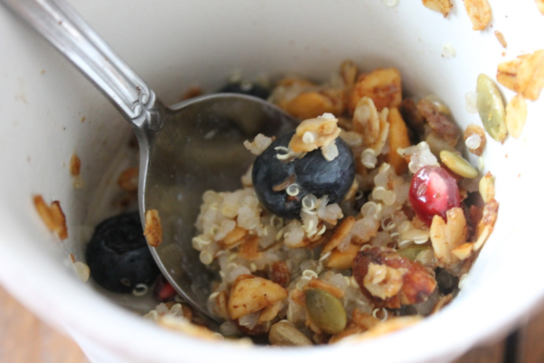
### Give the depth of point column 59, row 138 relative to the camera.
4.6 inches from the camera.

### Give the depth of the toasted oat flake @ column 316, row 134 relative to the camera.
4.5 inches from the camera.

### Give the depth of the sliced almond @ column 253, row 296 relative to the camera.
4.5 inches from the camera.

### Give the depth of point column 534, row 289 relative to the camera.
3.4 inches from the camera.

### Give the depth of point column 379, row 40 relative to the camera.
5.2 inches from the camera.

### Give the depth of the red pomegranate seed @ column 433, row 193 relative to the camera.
4.5 inches from the camera.

